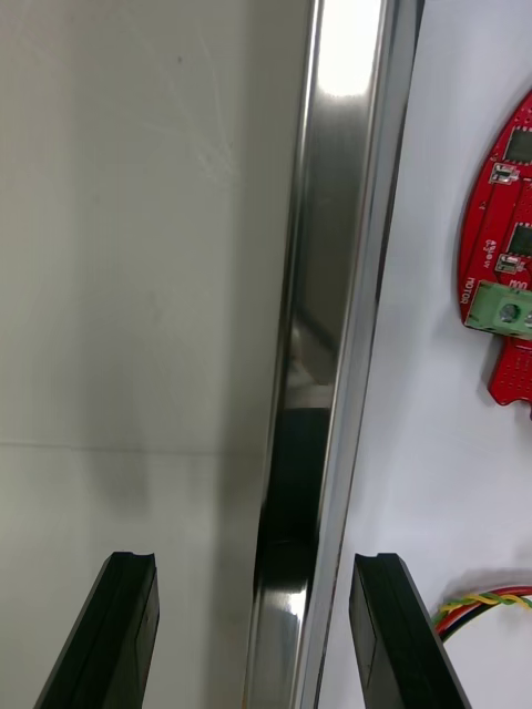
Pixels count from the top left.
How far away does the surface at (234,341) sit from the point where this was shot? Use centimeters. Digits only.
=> 10.5
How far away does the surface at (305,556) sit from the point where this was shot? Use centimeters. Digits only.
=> 8.4
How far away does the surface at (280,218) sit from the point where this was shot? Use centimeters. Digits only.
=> 9.8
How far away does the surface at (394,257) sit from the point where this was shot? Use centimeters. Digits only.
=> 9.8
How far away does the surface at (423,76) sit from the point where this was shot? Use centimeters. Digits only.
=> 8.8
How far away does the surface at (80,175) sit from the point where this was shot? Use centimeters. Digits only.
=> 9.6
